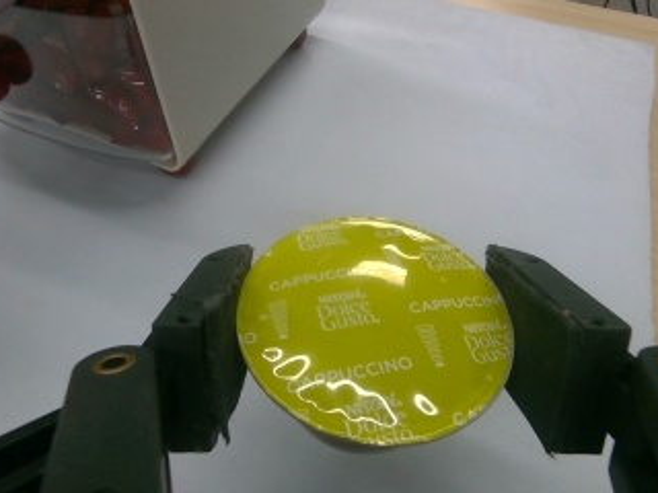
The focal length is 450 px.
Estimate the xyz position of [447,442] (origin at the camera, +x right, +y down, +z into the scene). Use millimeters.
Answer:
(38, 63, 142)

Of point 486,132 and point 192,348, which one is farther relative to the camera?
point 486,132

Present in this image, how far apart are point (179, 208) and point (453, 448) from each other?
0.14 meters

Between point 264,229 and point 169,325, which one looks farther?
point 264,229

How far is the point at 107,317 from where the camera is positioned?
16.3 cm

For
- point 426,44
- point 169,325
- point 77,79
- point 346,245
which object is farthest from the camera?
point 426,44

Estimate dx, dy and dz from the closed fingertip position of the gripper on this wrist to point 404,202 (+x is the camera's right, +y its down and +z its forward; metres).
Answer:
(0.026, -0.027, 0.091)

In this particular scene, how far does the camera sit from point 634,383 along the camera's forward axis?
6.6cm

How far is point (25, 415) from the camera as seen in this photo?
14.2 cm

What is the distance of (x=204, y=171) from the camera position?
20.9cm

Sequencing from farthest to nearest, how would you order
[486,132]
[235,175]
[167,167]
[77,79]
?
1. [486,132]
2. [235,175]
3. [167,167]
4. [77,79]

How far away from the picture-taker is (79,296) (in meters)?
0.17

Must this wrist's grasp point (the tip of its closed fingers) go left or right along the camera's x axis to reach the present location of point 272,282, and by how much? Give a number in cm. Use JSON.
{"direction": "left", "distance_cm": 1.9}

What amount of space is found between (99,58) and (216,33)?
0.05 meters

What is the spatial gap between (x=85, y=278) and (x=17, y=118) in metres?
0.08

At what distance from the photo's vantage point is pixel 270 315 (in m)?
0.08

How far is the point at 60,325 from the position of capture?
0.527 ft

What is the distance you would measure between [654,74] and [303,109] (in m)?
0.22

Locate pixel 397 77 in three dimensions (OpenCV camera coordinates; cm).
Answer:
(4.0, -9.9, 26.2)

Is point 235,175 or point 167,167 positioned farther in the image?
point 235,175

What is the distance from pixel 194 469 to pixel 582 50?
0.32 meters

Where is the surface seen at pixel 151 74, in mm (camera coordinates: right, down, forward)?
(-60, -58, 149)

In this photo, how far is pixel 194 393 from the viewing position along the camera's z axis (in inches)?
2.78

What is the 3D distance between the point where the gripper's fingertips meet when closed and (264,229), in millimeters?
87

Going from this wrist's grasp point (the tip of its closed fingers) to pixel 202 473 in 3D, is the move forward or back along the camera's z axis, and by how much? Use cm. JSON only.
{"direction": "forward", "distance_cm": 2.2}

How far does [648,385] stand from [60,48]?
0.19 m

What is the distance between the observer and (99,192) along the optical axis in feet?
0.65
